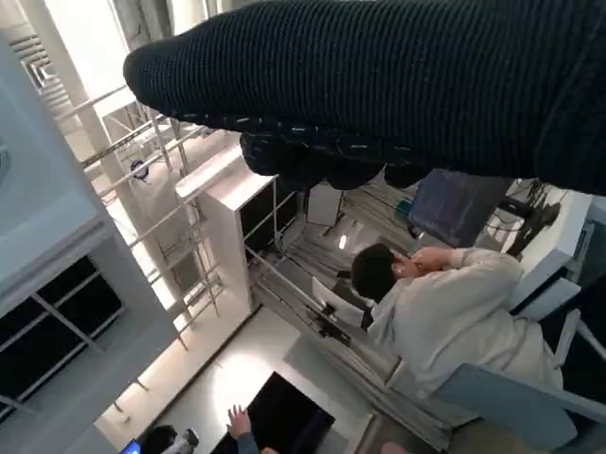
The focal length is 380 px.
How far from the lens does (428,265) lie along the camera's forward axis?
4.369 feet

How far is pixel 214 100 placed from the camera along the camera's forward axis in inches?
3.35

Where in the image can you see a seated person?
(446, 312)

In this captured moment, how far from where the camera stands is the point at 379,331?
1.227 meters

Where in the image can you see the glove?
(379, 85)
